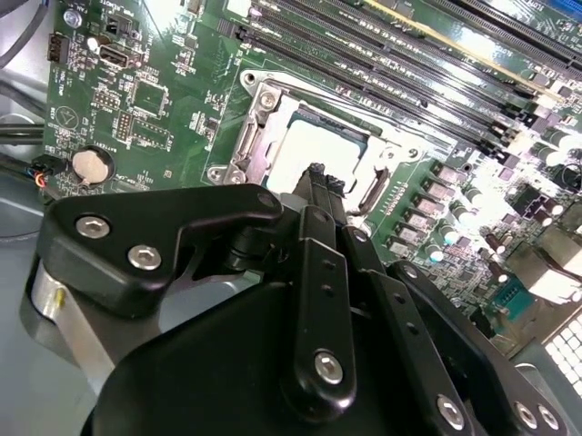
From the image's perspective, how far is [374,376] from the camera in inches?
2.93

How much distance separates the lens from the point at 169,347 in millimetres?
61

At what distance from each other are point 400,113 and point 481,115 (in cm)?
4.1

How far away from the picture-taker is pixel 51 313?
0.07 meters

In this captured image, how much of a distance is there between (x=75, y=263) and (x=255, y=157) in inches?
5.26

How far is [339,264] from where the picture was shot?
9.5cm

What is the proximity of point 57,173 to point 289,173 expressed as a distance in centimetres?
13.1

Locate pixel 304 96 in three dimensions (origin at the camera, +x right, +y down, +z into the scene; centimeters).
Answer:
(0.7, -6.0, 18.1)

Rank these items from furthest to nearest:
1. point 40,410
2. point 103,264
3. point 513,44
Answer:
point 513,44, point 40,410, point 103,264

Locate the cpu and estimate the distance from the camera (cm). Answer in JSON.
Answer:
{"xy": [314, 146], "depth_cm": 18.7}

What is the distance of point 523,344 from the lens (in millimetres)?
218

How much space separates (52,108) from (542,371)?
1.009 feet

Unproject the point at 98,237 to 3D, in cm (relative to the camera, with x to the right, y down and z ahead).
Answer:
(-3.7, 0.4, 7.0)

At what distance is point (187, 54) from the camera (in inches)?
6.93

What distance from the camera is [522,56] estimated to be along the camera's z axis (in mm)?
168

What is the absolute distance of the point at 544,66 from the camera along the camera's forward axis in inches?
6.61

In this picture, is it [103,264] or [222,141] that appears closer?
[103,264]

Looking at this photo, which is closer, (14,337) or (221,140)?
(14,337)
